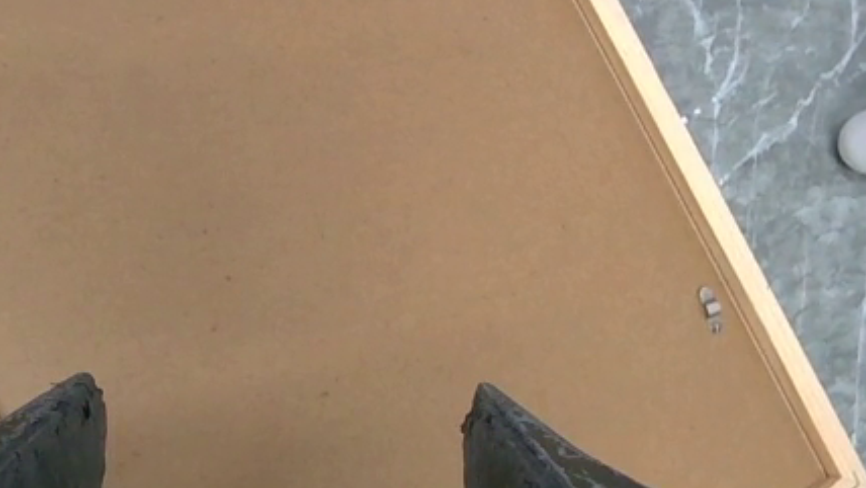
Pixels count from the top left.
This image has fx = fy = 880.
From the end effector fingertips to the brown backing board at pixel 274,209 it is 0.206 m.
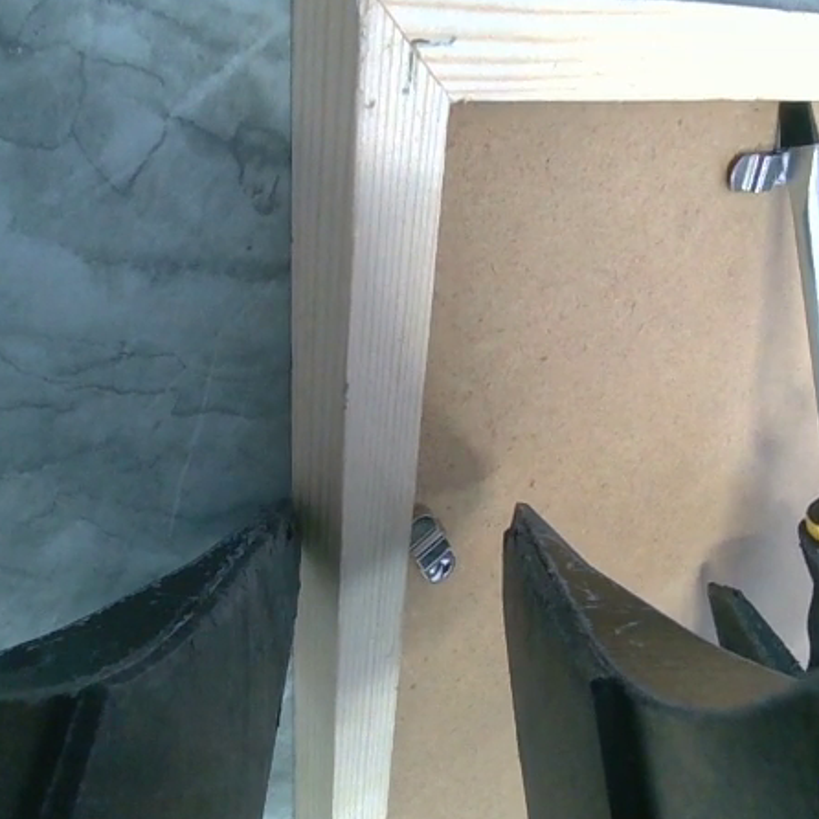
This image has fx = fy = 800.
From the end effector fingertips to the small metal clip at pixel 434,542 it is 0.018 m.
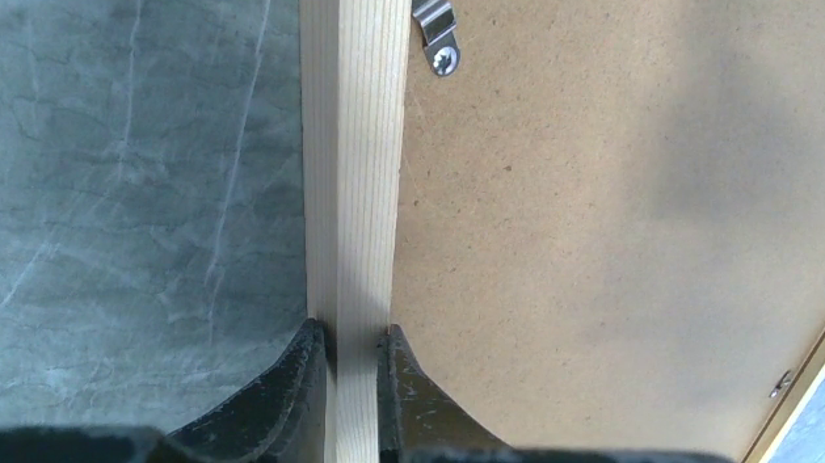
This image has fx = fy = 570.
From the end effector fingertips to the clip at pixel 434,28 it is 0.076 m.
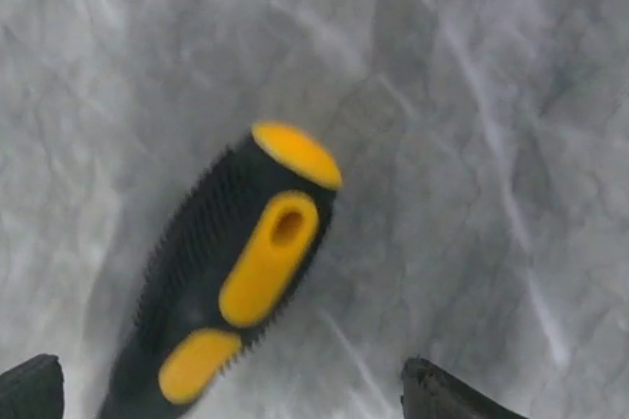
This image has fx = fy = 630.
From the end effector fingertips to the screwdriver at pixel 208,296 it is 0.030 m.
